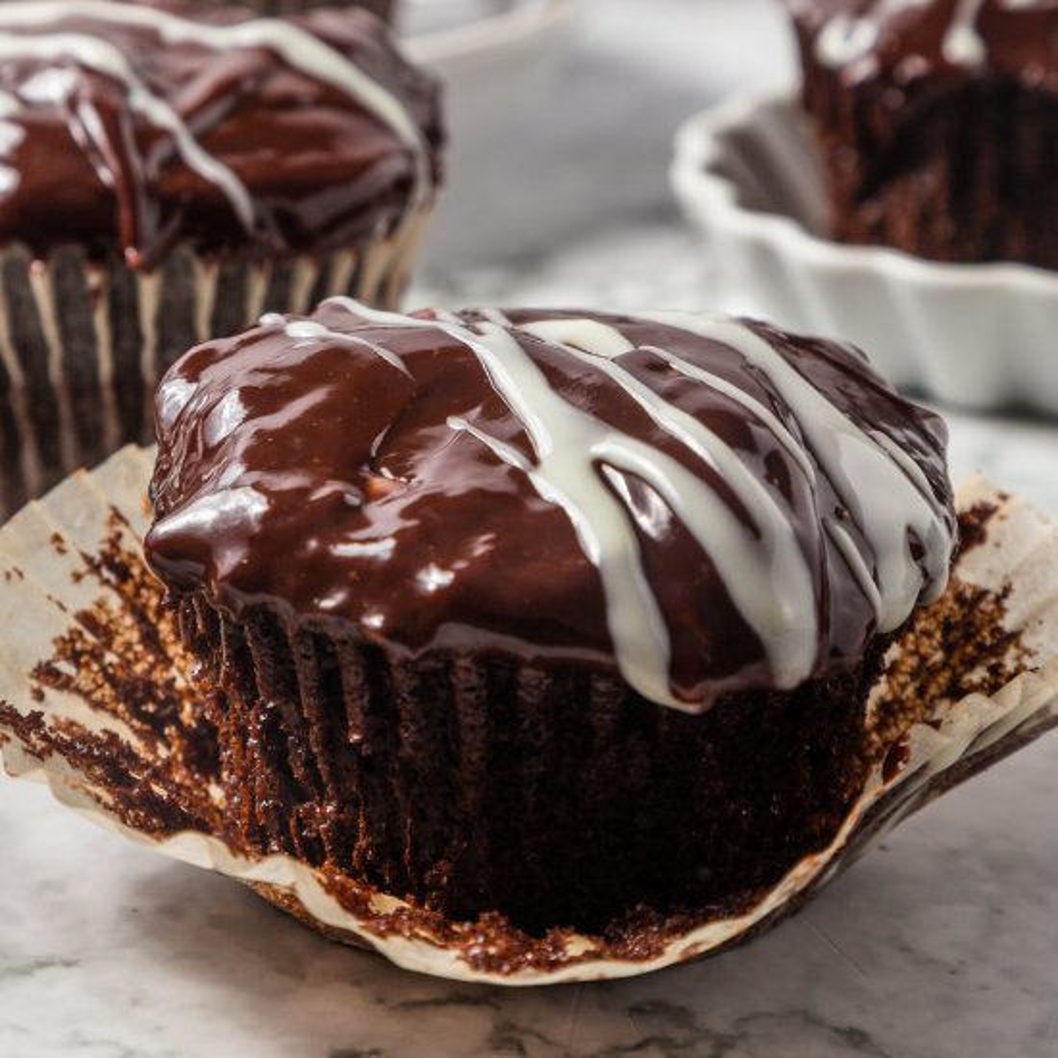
Q1. For this image, determine the depth of the chocolate cupcake at (545, 599). No need to be exact. Write numbers in words.
A1. twenty-seven centimetres

Q2. From this photo, how wide is the chocolate cupcake at (545, 599)? No need to be exact. Write numbers in words.
A2. seven centimetres

